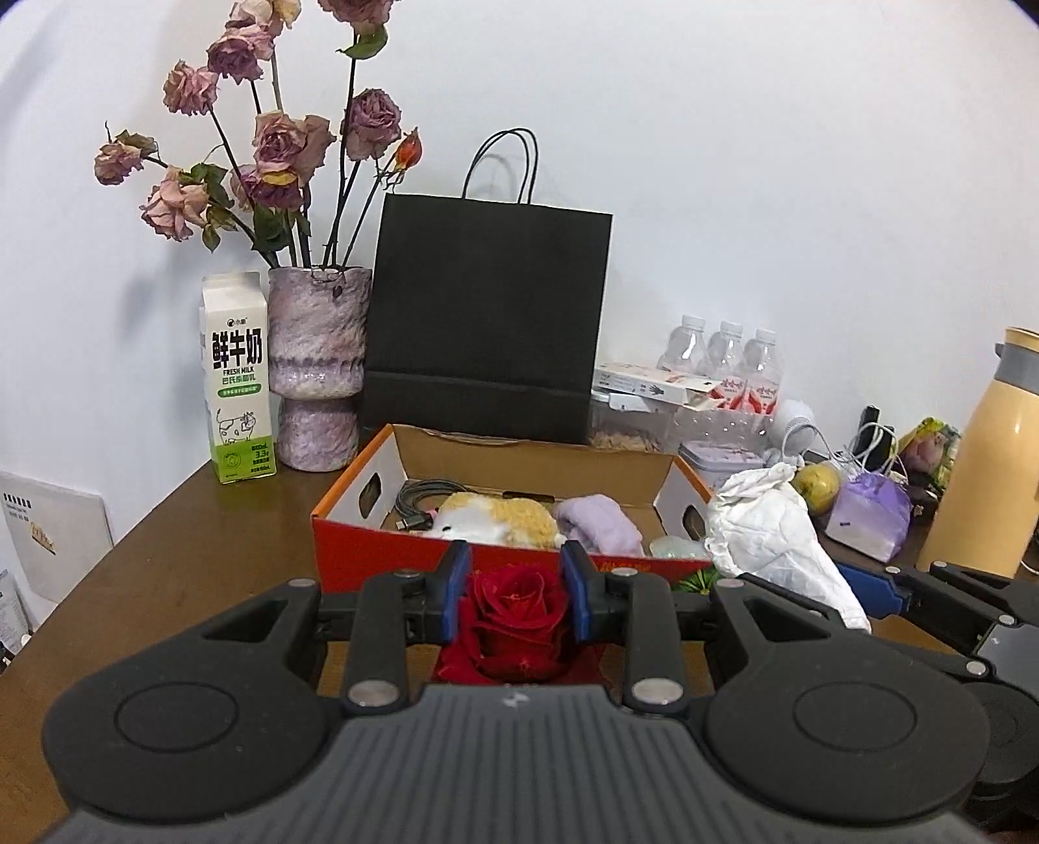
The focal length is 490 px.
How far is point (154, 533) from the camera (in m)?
0.361
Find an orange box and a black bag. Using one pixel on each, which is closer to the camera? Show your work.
Orange box: pixel (390, 552), depth ≈ 31.5 cm
Black bag: pixel (488, 319), depth ≈ 50.9 cm
Comparison: 31.5 < 50.9
Answer: orange box
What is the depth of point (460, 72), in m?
0.507
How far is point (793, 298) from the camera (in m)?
0.632
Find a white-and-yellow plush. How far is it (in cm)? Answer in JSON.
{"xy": [500, 520], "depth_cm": 35.3}
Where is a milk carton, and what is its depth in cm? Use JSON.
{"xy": [236, 377], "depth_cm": 45.8}
